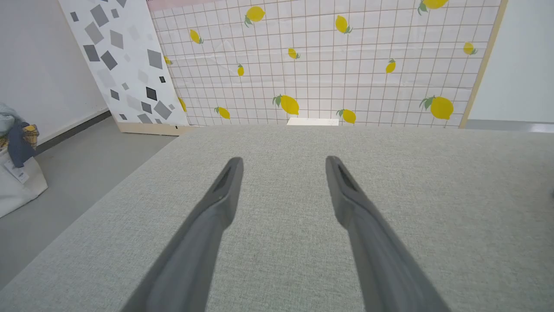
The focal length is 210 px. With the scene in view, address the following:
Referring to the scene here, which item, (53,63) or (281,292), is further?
(53,63)

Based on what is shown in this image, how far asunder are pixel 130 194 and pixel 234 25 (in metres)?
0.78

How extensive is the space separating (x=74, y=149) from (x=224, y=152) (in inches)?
58.15

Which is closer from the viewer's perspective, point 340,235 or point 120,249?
point 340,235

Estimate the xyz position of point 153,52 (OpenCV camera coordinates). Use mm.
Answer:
(-575, -457, 998)

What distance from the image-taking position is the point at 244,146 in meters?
0.38

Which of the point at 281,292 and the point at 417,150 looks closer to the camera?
the point at 281,292

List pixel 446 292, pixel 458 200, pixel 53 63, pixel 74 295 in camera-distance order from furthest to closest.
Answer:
pixel 53 63
pixel 458 200
pixel 74 295
pixel 446 292

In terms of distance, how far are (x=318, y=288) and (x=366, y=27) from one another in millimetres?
828

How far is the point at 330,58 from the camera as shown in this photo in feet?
2.69

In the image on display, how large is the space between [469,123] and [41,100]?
242.9cm

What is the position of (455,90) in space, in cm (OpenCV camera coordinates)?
(66.7, -21.1, 75.6)

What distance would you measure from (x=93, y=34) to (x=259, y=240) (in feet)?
4.52

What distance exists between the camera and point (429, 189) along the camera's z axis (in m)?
0.24

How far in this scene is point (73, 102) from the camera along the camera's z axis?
1455 millimetres

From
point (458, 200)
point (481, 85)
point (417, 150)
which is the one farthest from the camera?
point (481, 85)

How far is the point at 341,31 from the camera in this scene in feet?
2.49

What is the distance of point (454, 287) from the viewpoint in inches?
6.06

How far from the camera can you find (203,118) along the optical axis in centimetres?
114.2

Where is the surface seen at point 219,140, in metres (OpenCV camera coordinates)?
(-0.107, -0.015, 0.415)

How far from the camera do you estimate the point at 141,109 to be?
4.020 ft

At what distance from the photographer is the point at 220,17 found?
0.84 metres

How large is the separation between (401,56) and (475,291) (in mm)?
802
